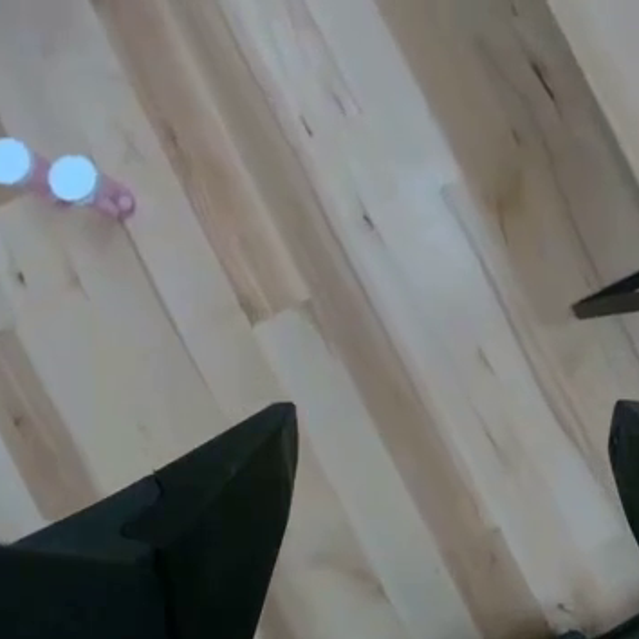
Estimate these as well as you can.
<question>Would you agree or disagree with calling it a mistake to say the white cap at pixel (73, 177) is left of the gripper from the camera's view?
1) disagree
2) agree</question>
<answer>1</answer>
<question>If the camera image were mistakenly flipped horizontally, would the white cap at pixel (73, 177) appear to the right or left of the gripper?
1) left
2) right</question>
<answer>2</answer>
